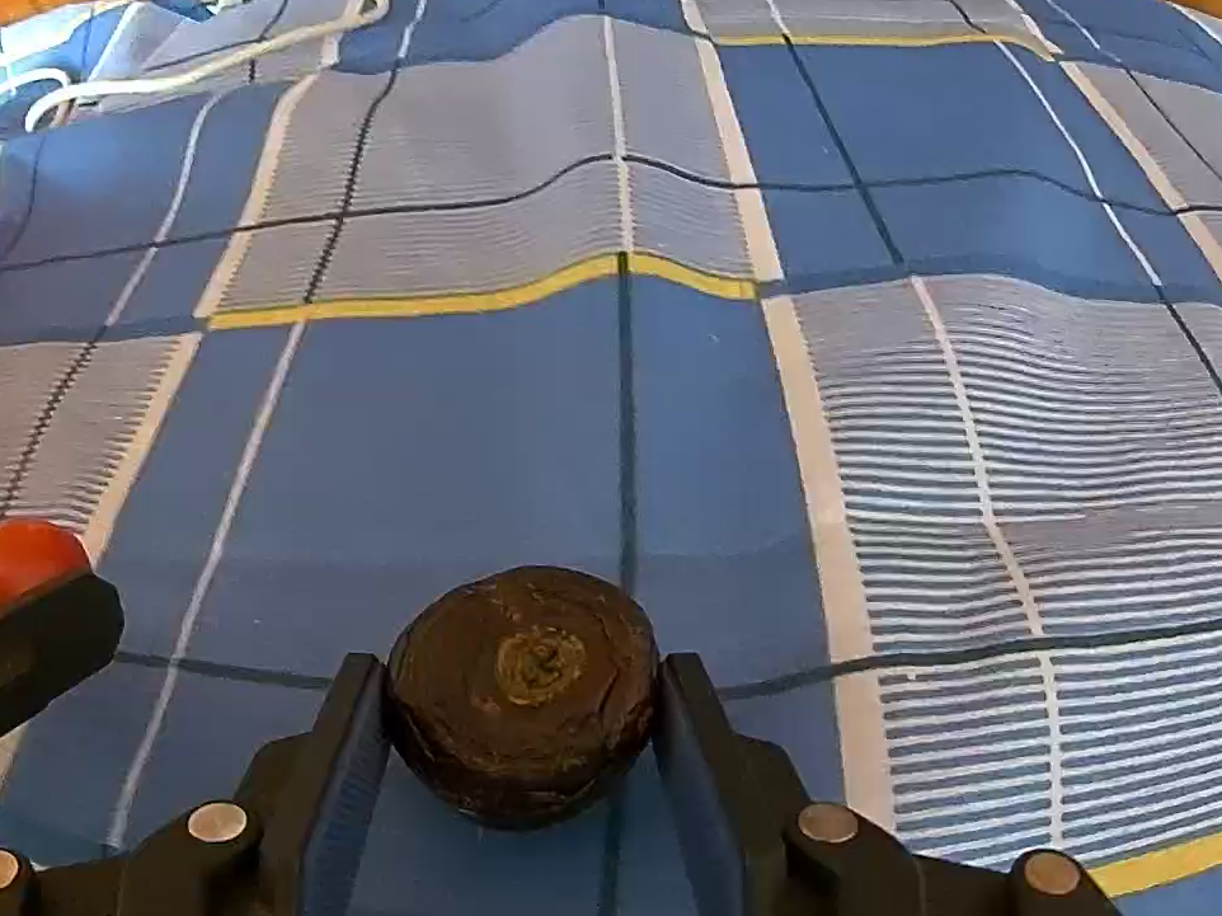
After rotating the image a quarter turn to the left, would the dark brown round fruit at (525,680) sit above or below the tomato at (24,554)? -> Above.
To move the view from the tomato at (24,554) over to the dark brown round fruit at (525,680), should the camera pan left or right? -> Right.
